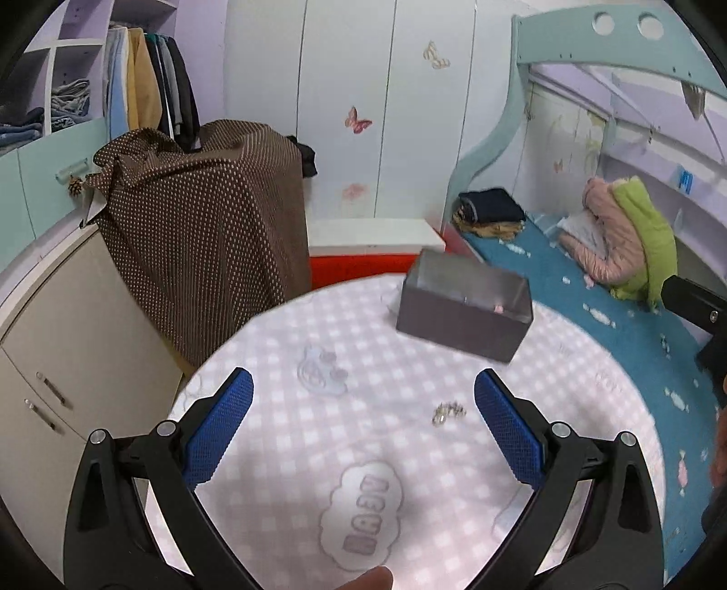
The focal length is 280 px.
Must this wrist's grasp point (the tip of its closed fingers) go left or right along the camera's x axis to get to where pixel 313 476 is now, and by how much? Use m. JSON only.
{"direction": "left", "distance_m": 0.040}

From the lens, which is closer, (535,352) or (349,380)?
(349,380)

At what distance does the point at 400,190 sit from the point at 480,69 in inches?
31.36

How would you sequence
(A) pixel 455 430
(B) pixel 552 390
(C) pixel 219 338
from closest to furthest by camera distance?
(A) pixel 455 430
(B) pixel 552 390
(C) pixel 219 338

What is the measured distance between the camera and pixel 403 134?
1.156m

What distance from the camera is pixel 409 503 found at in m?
0.168

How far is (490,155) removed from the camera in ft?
3.976

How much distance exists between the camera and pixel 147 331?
698 millimetres

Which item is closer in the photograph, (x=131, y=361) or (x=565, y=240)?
(x=131, y=361)

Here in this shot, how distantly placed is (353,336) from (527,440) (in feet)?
0.838

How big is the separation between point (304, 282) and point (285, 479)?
88.0 centimetres

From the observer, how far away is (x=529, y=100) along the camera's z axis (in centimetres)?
103.3

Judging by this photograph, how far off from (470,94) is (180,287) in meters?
1.446

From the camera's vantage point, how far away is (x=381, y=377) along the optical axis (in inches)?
10.56

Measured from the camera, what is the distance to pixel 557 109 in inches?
41.00

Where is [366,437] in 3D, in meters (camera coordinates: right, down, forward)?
(0.003, 0.124, 0.215)

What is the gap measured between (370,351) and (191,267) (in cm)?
55.1

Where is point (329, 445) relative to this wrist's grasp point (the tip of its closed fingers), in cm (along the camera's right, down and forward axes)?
(-2.9, 9.4, 7.7)

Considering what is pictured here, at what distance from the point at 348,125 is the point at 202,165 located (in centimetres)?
83.5

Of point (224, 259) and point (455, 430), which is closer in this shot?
point (455, 430)

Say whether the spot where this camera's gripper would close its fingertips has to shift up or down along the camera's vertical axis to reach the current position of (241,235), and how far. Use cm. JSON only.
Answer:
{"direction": "up", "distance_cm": 15.7}

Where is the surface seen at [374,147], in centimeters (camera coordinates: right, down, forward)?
(5.1, -67.7, 118.4)

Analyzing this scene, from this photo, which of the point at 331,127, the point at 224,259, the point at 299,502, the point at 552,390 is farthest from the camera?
the point at 331,127

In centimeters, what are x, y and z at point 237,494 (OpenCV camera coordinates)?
(-10.0, 16.0, 16.0)

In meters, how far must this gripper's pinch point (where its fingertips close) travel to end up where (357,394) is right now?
0.135

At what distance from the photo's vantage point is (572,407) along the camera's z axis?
0.225 meters

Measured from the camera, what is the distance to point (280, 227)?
0.735 metres
